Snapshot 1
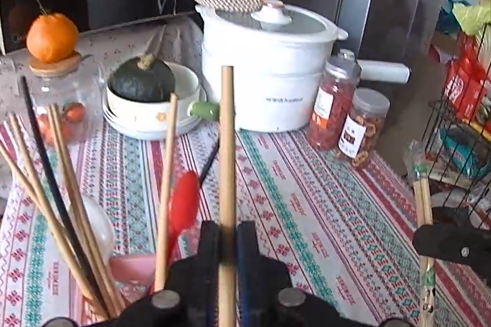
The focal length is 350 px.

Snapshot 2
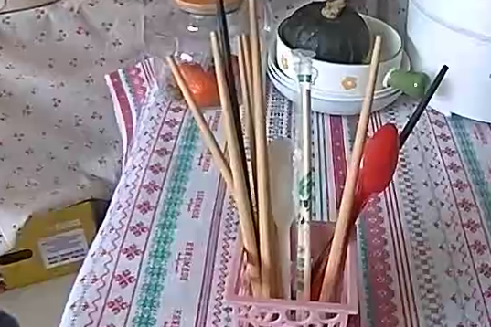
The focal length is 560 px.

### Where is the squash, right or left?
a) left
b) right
b) right

